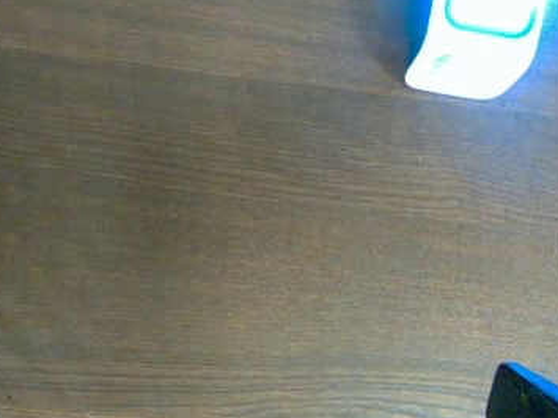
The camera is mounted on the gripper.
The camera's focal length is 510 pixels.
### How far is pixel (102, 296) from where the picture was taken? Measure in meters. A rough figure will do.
I'd say 0.38 meters.

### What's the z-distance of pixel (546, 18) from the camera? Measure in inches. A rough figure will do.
Pixel (546, 18) sits about 20 inches away.

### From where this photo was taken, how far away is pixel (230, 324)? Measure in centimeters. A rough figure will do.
It's 40 centimeters away.

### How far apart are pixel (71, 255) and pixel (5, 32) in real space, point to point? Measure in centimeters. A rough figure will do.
Somewhere around 20 centimeters.

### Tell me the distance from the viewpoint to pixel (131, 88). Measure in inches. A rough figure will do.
Maybe 17 inches.

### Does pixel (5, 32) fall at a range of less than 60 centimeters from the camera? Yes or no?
yes

